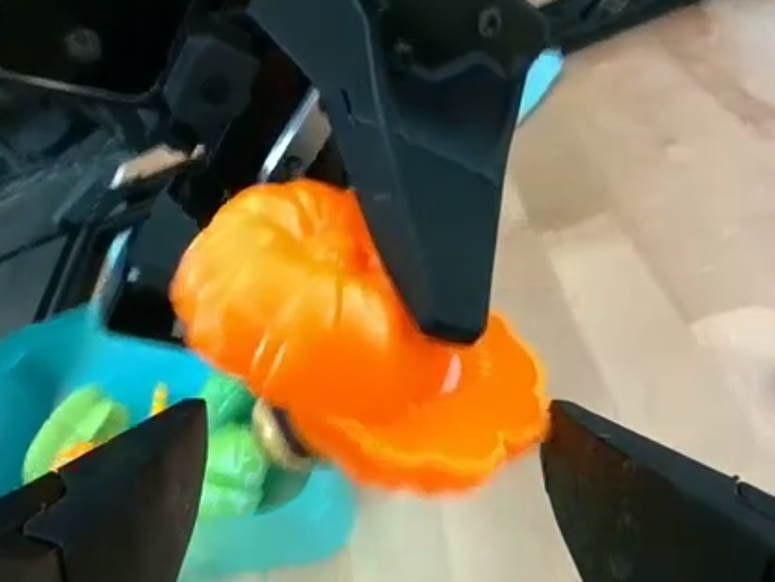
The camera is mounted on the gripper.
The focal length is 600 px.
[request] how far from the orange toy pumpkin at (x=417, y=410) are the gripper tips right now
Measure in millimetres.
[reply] Approximately 14 mm.
